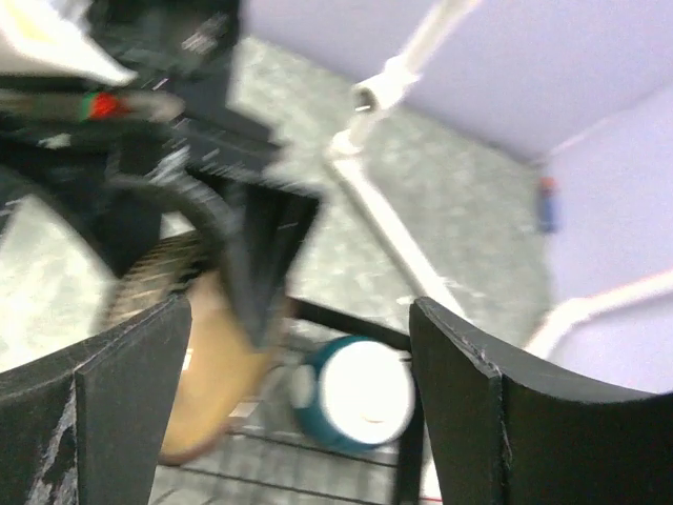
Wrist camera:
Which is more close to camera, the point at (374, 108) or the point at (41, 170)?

The point at (41, 170)

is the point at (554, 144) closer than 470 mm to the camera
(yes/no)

No

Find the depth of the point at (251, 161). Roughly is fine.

151 mm

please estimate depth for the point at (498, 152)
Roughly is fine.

797 mm

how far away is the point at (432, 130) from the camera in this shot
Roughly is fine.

736 mm

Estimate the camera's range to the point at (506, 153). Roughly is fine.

804 mm

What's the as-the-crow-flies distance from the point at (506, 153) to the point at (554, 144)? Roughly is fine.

87 mm

